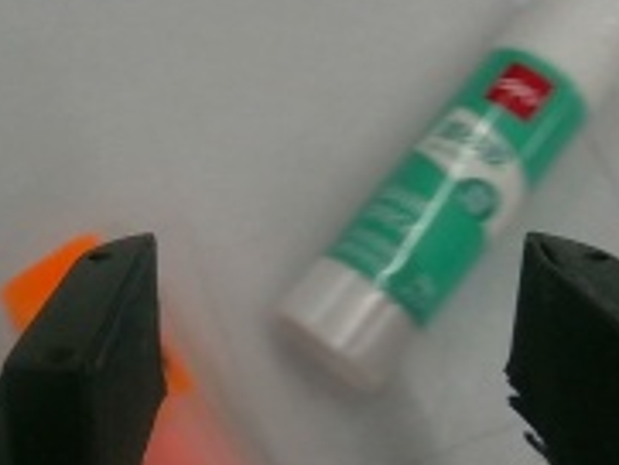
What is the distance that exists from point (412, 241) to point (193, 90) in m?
0.069

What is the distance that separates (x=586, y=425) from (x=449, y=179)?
0.066m

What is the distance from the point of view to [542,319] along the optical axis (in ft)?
0.306

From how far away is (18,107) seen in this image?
0.174 m

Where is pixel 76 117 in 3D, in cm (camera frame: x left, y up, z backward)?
(5.5, 2.7, -17.3)

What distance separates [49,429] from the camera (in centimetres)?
6.9

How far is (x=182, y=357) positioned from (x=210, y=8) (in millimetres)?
85

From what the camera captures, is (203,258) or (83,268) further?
(203,258)

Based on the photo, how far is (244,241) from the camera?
0.165 meters

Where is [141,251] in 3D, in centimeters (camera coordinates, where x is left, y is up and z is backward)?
(2.2, -0.2, -9.6)

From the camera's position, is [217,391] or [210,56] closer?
[217,391]

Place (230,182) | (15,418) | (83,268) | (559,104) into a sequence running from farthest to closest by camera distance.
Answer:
1. (230,182)
2. (559,104)
3. (83,268)
4. (15,418)

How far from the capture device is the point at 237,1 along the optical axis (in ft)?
0.598

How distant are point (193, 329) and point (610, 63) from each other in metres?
0.102

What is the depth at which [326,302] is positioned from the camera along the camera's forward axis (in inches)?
5.33

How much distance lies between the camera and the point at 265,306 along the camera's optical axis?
0.161 meters

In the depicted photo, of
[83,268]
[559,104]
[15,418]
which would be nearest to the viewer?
[15,418]

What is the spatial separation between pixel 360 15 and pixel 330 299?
0.261 ft

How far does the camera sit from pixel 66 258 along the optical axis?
0.488 feet

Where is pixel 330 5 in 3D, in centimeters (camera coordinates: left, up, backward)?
(-0.5, 5.5, -18.2)

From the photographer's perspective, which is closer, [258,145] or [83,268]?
[83,268]

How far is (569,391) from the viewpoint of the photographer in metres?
0.087

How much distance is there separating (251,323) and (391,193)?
4.2 centimetres
